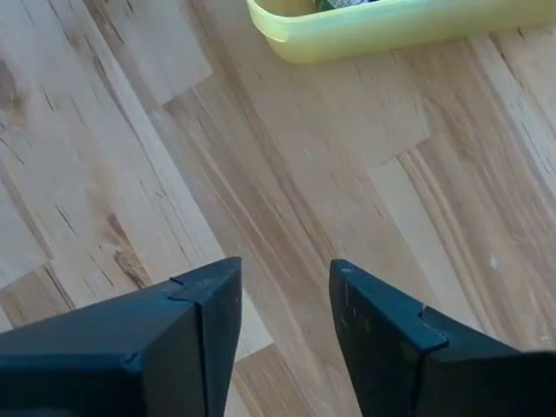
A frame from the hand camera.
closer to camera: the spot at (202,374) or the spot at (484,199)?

the spot at (202,374)

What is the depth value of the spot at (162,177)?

20.8 centimeters

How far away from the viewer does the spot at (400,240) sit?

20.5 centimeters

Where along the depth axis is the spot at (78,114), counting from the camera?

20.9 centimeters

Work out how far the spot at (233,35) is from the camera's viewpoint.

20.5 centimeters

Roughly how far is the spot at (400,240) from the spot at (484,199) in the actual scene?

4.8 centimeters

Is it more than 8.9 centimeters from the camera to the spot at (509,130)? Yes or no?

yes

